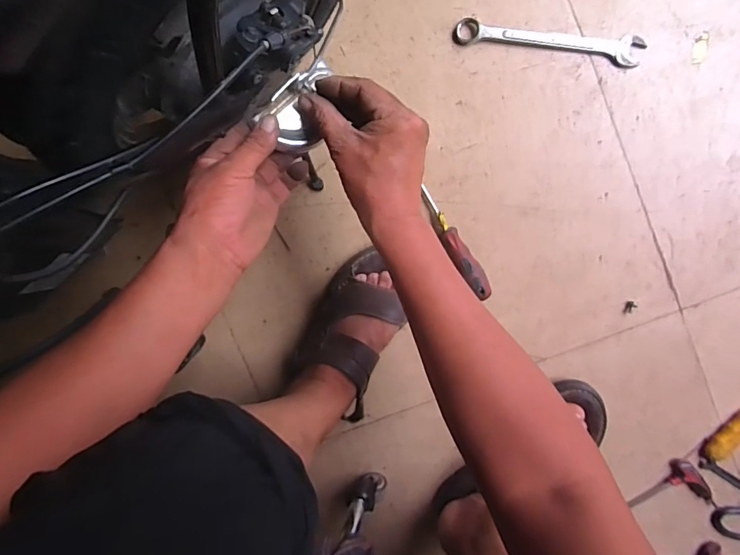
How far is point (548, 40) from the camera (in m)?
0.571
